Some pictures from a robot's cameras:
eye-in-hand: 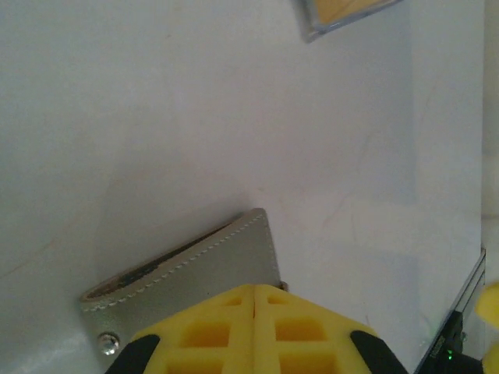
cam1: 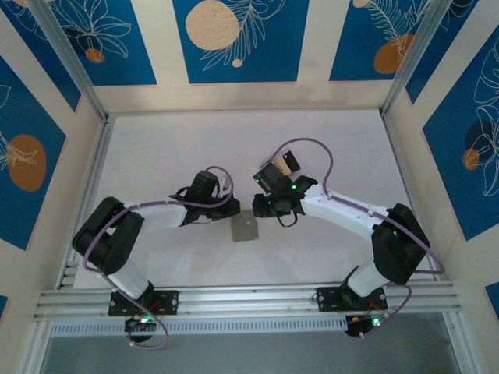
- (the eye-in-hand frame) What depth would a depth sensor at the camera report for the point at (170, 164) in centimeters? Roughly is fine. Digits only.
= 12
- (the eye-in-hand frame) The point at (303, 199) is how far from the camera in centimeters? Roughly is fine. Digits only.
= 18
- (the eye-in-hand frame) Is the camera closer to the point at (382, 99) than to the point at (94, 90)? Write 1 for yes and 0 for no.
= 0
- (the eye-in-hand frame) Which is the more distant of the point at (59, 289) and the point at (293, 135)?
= point at (293, 135)
